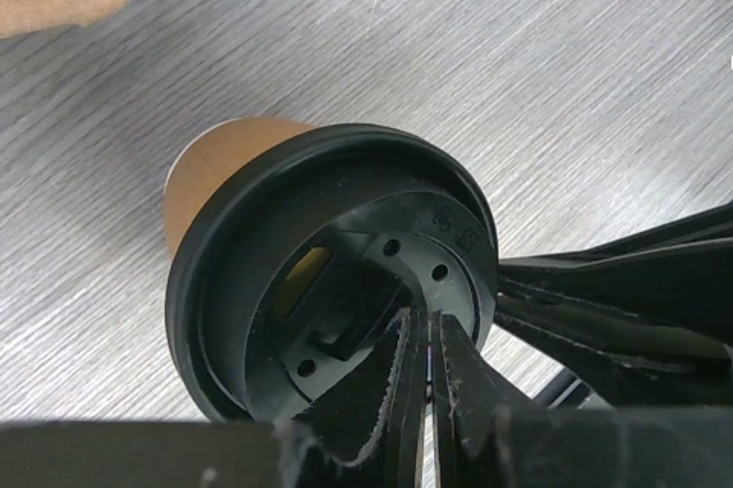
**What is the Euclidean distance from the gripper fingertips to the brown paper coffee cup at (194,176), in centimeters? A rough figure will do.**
approx. 8cm

